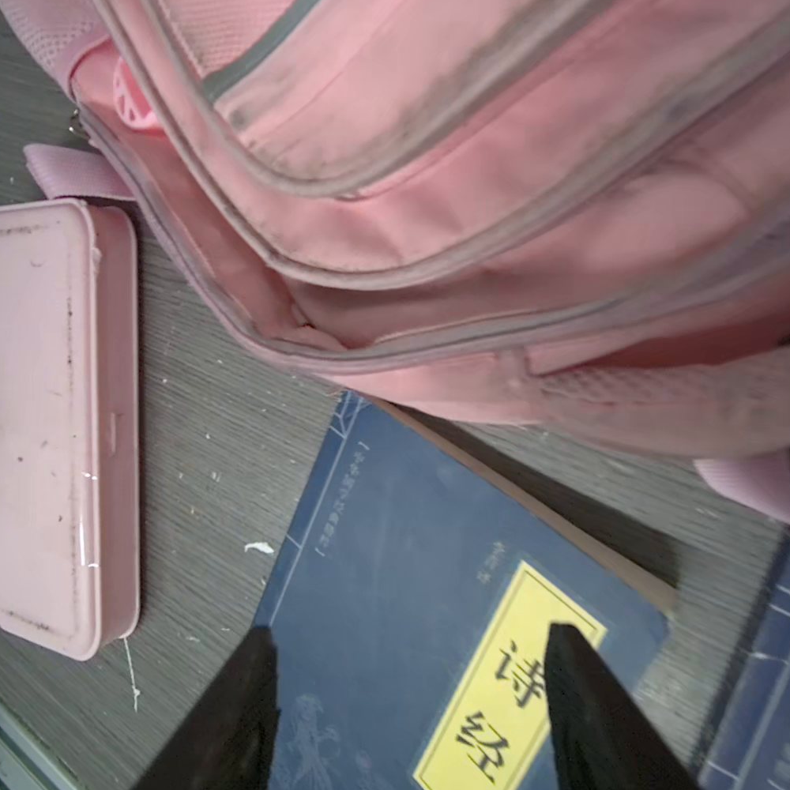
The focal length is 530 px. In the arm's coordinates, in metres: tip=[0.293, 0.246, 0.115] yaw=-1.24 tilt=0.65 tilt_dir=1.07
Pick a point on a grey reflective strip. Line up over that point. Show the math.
Grey reflective strip: pixel (223, 78)
Going straight down, the gripper lands at: (535, 512)
Error right in the image ≈ -0.084 m
Error up in the image ≈ 0.128 m
Image right, in the arm's axes = (cos(yaw), sin(yaw)) = (cos(-1.24), sin(-1.24)) = (0.325, -0.946)
Image up, in the arm's axes = (-sin(yaw), cos(yaw)) = (0.946, 0.325)
Move = error right * image right + error up * image up = -0.084 * (0.325, -0.946) + 0.128 * (0.946, 0.325) = (0.094, 0.121) m
Goal = tip + move = (0.293, 0.246) + (0.094, 0.121) = (0.387, 0.367) m
Distance to move = sqrt(0.094^2 + 0.121^2) = 0.153 m
Already lined up (within 0.02 m)? 0.153 >= 0.02, so no
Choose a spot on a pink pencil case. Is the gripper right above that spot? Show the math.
Pink pencil case: pixel (55, 253)
Going straight down, the gripper lands at: (535, 512)
Error right in the image ≈ -0.213 m
Error up in the image ≈ 0.091 m
Image right, in the arm's axes = (cos(yaw), sin(yaw)) = (cos(-1.24), sin(-1.24)) = (0.325, -0.946)
Image up, in the arm's axes = (-sin(yaw), cos(yaw)) = (0.946, 0.325)
Move = error right * image right + error up * image up = -0.213 * (0.325, -0.946) + 0.091 * (0.946, 0.325) = (0.017, 0.231) m
Goal = tip + move = (0.293, 0.246) + (0.017, 0.231) = (0.310, 0.477) m
Distance to move = sqrt(0.017^2 + 0.231^2) = 0.232 m
Lined up (within 0.02 m)? 0.232 >= 0.02, so no
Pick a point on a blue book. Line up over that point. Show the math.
Blue book: pixel (429, 572)
Going straight down, the gripper lands at: (535, 512)
Error right in the image ≈ -0.038 m
Error up in the image ≈ -0.025 m
Image right, in the arm's axes = (cos(yaw), sin(yaw)) = (cos(-1.24), sin(-1.24)) = (0.325, -0.946)
Image up, in the arm's axes = (-sin(yaw), cos(yaw)) = (0.946, 0.325)
Move = error right * image right + error up * image up = -0.038 * (0.325, -0.946) + (-0.025) * (0.946, 0.325) = (-0.036, 0.028) m
Goal = tip + move = (0.293, 0.246) + (-0.036, 0.028) = (0.257, 0.274) m
Distance to move = sqrt((-0.036)^2 + 0.028^2) = 0.046 m
Already lined up (within 0.02 m)? 0.046 >= 0.02, so no
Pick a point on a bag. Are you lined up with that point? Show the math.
Bag: pixel (519, 134)
Going straight down, the gripper lands at: (535, 512)
Error right in the image ≈ 0.006 m, after correcting for the viewing angle (in raw pixels, the point is left of the landing spot)
Error up in the image ≈ 0.101 m
Image right, in the arm's axes = (cos(yaw), sin(yaw)) = (cos(-1.24), sin(-1.24)) = (0.325, -0.946)
Image up, in the arm's axes = (-sin(yaw), cos(yaw)) = (0.946, 0.325)
Move = error right * image right + error up * image up = 0.006 * (0.325, -0.946) + 0.101 * (0.946, 0.325) = (0.097, 0.027) m
Goal = tip + move = (0.293, 0.246) + (0.097, 0.027) = (0.390, 0.273) m
Distance to move = sqrt(0.097^2 + 0.027^2) = 0.101 m
Lined up (within 0.02 m)? 0.101 >= 0.02, so no
